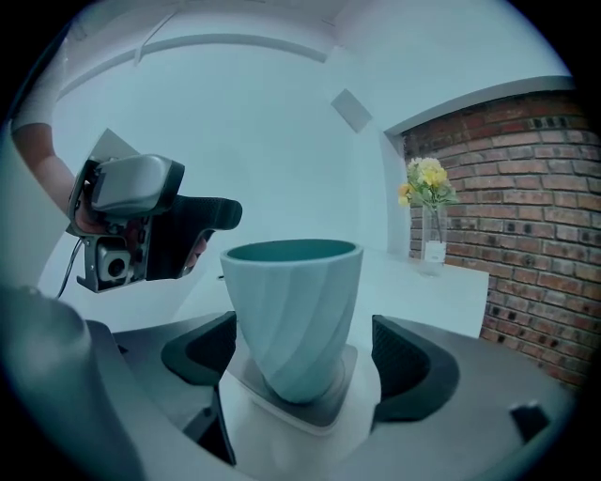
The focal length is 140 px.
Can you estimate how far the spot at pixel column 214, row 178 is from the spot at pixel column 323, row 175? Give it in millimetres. around 454 millimetres
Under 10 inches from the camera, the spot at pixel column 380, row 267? no
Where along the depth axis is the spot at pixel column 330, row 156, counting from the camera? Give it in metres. around 0.612 metres
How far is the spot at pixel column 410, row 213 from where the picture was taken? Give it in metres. around 0.627 metres
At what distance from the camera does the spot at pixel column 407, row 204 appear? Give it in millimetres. around 334 millimetres
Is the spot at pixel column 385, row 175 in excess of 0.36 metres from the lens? yes
